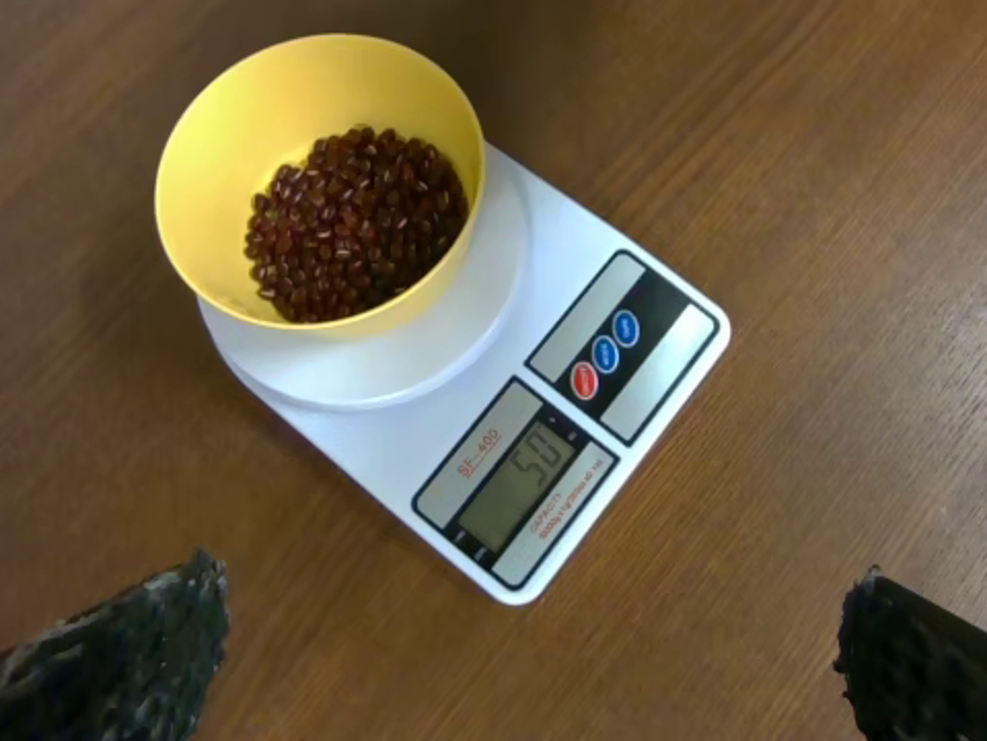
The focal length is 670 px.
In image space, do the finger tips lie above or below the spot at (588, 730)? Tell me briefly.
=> The finger tips appear above the spot at (588, 730) in the photo.
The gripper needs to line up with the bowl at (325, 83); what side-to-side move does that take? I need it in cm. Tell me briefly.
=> Something like 8.7cm left.
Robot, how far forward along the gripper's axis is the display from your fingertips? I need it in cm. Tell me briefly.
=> Approximately 15.7cm.
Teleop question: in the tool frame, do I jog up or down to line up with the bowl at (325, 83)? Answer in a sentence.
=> It's up in the gripper's frame.
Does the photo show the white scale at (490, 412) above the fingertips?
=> Yes.
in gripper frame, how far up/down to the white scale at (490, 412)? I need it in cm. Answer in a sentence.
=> Move the gripper 6.3cm down.
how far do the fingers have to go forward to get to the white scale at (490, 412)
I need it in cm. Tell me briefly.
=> About 16.8cm, forward only.
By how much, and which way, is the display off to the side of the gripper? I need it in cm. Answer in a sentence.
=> My estimate is 0.5cm left.
